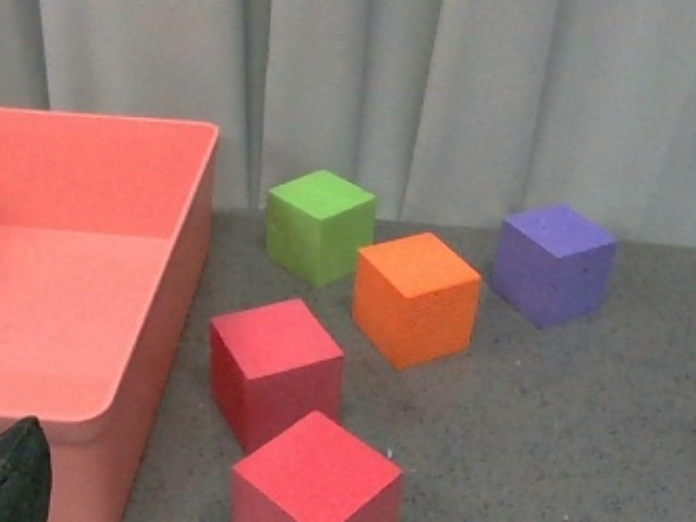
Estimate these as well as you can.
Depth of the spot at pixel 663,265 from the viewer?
Around 28.1 inches.

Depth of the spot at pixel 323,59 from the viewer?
Around 25.7 inches.

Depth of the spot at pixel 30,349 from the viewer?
Around 21.6 inches.

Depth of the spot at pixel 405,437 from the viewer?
Around 19.8 inches.

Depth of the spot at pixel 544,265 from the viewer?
Around 23.6 inches.

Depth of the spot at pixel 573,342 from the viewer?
Around 23.8 inches.

